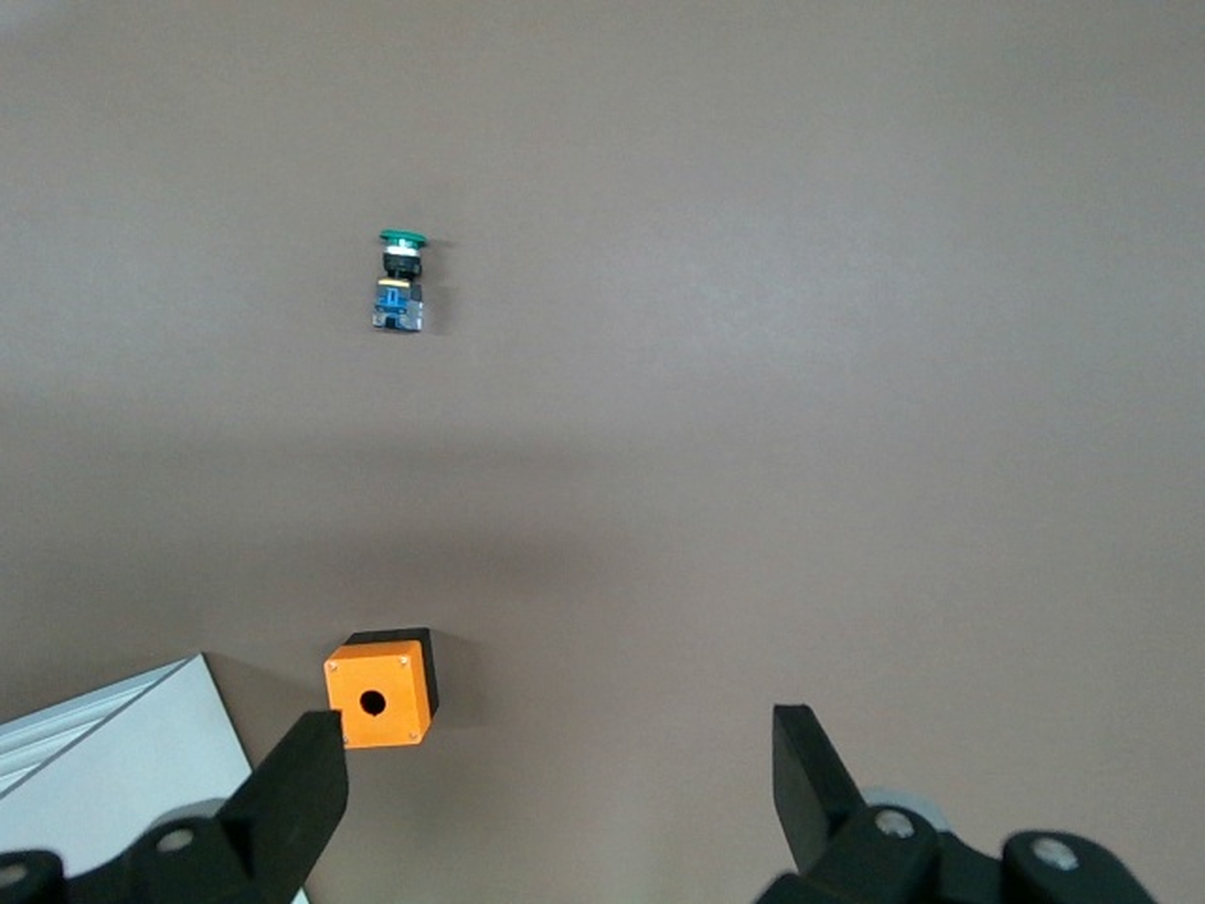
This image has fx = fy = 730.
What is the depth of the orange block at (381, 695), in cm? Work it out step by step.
True span ≈ 9.5 cm
Opposite edges: (378, 631), (385, 744)
Apparent span = √((385 - 378)² + (744 - 631)²) = 113 px
Depth = focal length · true span / apparent span = 730 · 9.5 / 113 = 61.4 cm
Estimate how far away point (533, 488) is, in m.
0.63
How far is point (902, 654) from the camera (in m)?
0.64
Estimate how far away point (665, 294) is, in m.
0.61
